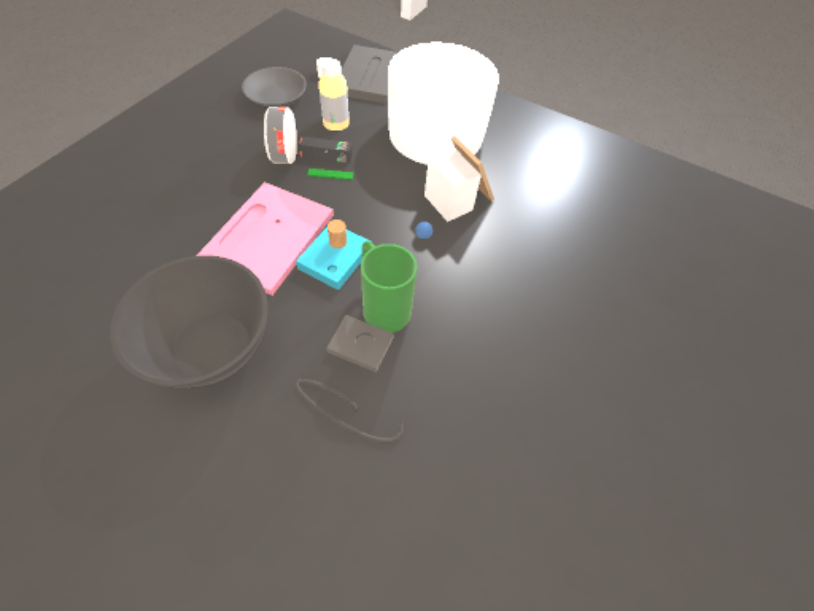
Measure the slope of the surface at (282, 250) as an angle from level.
0°
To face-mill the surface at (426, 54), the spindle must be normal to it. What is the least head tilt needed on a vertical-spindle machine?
90°
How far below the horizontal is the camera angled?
58°
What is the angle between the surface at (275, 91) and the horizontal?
2°
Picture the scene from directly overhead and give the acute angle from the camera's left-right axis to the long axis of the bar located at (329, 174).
4°
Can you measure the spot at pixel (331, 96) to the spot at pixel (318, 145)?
8 centimetres
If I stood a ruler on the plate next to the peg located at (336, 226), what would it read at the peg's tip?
3 centimetres
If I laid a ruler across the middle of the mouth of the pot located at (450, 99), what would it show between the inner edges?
17 centimetres
